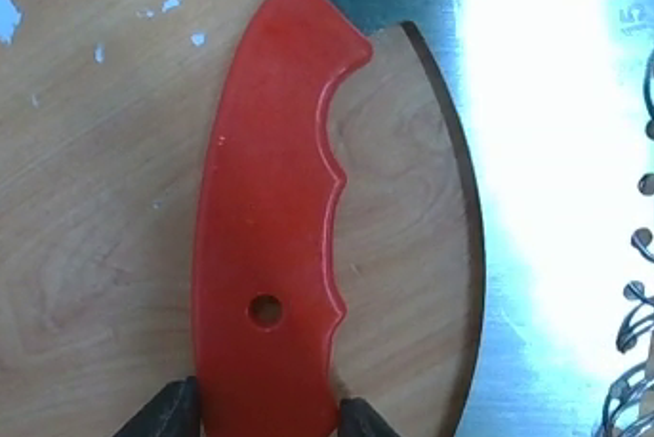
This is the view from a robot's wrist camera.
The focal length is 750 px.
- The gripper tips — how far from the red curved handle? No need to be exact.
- ~0.02 meters.
